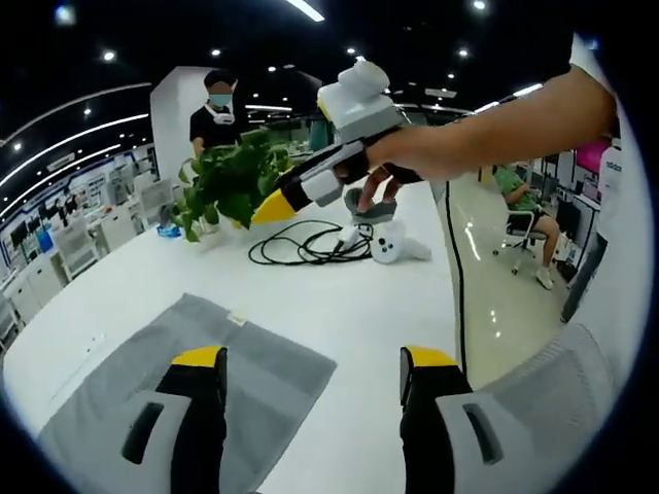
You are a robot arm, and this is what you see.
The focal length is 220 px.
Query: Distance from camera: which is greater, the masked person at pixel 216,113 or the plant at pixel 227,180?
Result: the masked person
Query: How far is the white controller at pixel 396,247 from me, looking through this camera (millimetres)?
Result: The depth is 432 mm.
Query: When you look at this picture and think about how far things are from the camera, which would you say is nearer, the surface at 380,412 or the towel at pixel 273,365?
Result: The surface at 380,412 is closer to the camera.
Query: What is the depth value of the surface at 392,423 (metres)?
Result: Roughly 0.172 m from the viewpoint.
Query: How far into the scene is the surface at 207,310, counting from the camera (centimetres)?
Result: The depth is 35.1 cm.
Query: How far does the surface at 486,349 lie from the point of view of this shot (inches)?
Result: 40.5 in or so.
